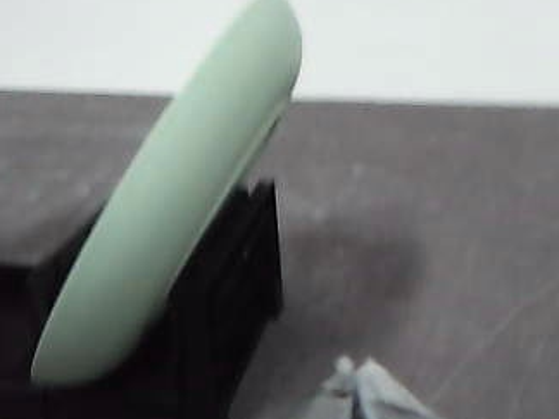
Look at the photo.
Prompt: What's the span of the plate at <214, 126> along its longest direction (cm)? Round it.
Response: 17

